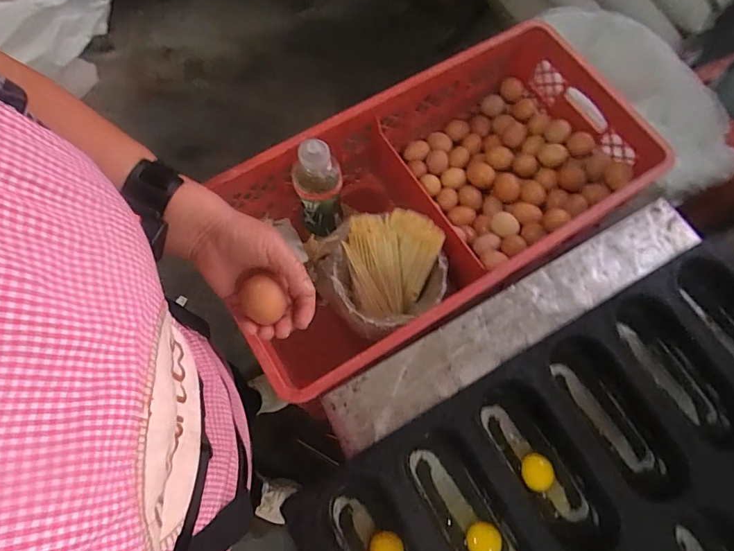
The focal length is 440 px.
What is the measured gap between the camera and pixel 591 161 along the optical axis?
29.40 inches

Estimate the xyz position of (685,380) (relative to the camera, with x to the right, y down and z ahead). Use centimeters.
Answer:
(36.3, 12.0, 51.4)

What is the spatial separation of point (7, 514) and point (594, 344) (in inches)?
21.67

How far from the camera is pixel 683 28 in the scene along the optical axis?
1.236m

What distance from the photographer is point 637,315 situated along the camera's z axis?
537 millimetres

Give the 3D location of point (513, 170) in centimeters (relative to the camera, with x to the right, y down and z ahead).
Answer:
(25.1, -18.0, 76.8)

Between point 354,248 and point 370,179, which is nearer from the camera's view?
point 354,248

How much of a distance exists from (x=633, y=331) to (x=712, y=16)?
1.094 m

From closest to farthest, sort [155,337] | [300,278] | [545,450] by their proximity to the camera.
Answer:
[155,337] < [300,278] < [545,450]

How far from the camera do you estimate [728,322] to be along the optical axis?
1.755 feet

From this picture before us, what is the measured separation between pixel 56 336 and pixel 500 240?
651 millimetres

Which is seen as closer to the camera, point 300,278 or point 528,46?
point 300,278

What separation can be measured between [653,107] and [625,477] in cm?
74.1

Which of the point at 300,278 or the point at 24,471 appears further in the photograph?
the point at 300,278

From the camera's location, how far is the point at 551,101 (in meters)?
0.793

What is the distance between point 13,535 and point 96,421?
1.71 inches

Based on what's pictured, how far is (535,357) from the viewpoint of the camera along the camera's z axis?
52.3 cm

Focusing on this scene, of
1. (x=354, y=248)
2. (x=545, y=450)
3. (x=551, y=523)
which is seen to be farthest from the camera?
(x=354, y=248)

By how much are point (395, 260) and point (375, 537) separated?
1.141 ft

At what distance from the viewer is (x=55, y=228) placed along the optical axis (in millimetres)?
192

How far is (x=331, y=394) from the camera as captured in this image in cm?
51.0

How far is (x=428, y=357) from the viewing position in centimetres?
52.6

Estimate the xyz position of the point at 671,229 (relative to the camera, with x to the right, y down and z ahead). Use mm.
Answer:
(399, -61, 590)
